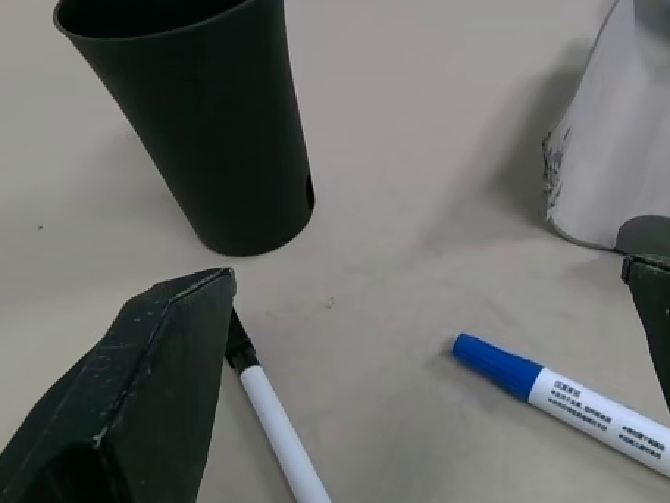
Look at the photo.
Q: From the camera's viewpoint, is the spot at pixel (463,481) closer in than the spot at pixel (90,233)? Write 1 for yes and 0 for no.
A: 1
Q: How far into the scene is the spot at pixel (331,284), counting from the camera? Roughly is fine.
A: Approximately 9 inches.
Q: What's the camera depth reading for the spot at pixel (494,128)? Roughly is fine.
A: 10 inches or so.
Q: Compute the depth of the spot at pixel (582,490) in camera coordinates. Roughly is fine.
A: Close to 6 inches.
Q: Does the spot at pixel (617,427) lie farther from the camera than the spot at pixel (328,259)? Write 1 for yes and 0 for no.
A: 0
